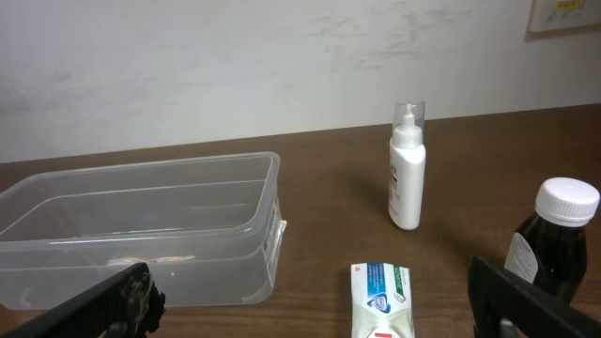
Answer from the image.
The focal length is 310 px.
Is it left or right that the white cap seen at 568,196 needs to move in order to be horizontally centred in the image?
left

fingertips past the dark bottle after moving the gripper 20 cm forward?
Yes

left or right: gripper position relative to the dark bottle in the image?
left

